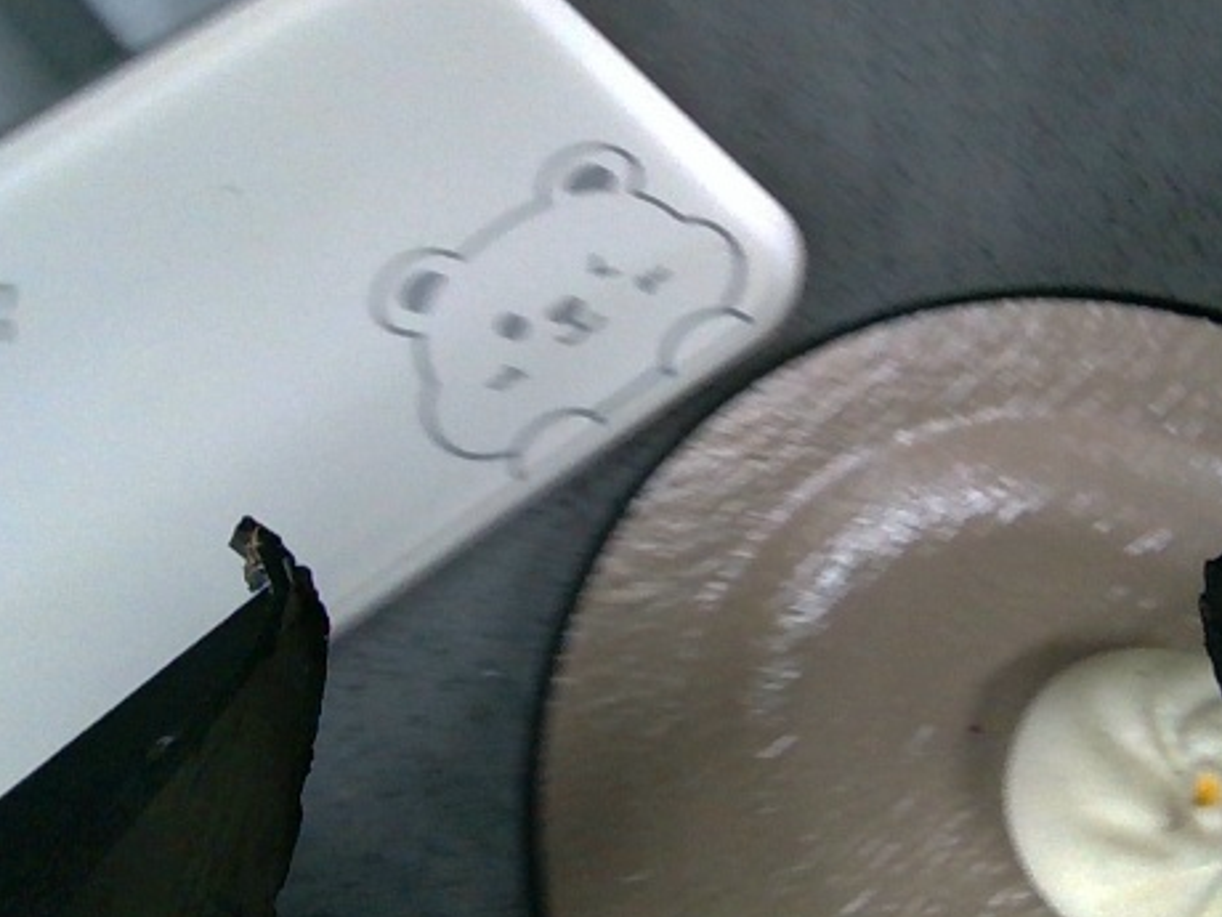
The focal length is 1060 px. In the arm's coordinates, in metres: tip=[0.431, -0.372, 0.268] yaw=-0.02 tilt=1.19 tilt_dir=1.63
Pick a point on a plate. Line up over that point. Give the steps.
Plate: at (984, 493)
Where the gripper would land: (819, 901)
Offset right in the picture ≈ 0.046 m
Offset up in the picture ≈ 0.086 m
Picture right, in the arm's axes = (cos(yaw), sin(yaw)) = (cos(-0.02), sin(-0.02)) = (1.000, -0.020)
Picture up, in the arm's axes = (-sin(yaw), cos(yaw)) = (0.020, 1.000)
Move = offset right · picture right + offset up · picture up = 0.046 · (1.000, -0.020) + 0.086 · (0.020, 1.000) = (0.048, 0.085) m
Target = tip + move = (0.431, -0.372) + (0.048, 0.085) = (0.479, -0.287) m
Length of the move = √(0.048² + 0.085²) = 0.098 m
Lined up already (within 0.02 m)? 0.098 ≥ 0.02, so no
